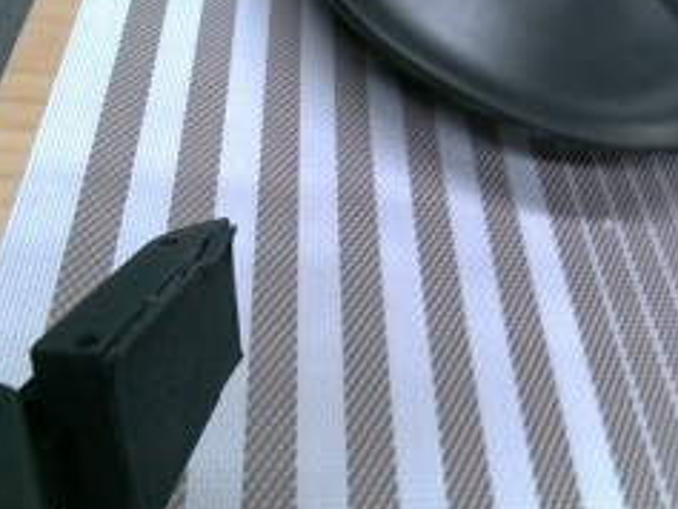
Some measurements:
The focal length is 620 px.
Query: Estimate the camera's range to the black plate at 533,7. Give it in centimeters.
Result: 24.9
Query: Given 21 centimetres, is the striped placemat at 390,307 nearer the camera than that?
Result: yep
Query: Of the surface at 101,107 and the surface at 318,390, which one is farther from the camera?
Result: surface at 101,107
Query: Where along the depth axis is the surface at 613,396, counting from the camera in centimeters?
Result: 16.3
